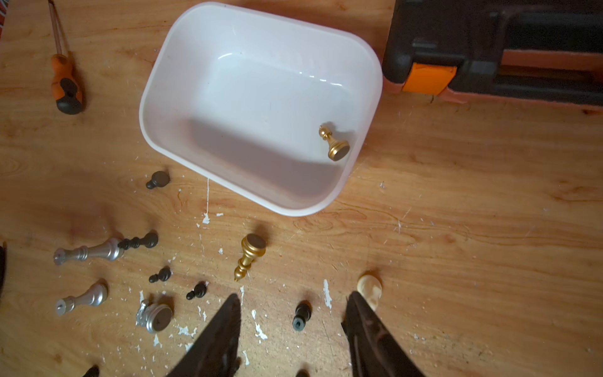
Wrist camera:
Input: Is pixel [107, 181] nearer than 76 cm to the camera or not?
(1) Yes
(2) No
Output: (1)
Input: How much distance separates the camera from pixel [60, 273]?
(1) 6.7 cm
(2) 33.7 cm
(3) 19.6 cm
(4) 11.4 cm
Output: (2)
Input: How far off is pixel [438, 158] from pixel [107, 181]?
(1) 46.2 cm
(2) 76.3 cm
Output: (1)
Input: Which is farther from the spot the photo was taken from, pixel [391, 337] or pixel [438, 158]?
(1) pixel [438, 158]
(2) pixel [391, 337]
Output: (1)
